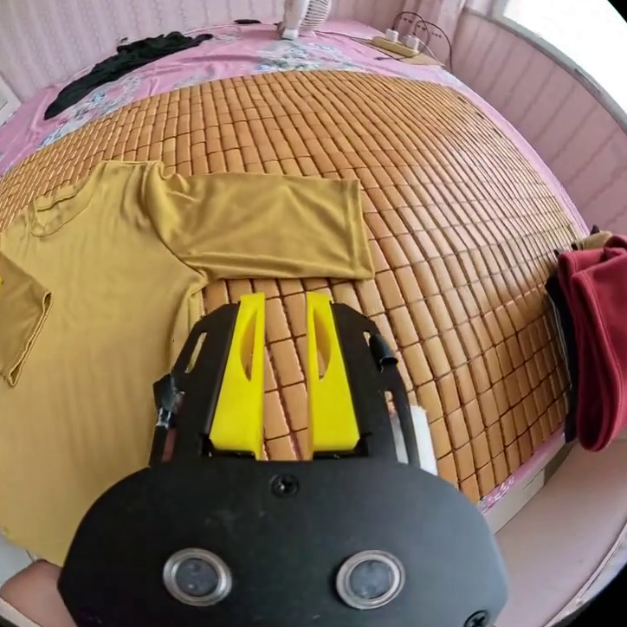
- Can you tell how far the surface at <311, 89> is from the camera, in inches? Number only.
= 15.7
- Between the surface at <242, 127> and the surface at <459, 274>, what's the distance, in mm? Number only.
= 415
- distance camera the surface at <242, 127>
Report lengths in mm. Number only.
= 330
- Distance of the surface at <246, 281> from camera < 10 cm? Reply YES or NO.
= NO.
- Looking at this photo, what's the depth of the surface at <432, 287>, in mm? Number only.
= 280
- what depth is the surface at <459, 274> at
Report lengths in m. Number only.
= 0.291
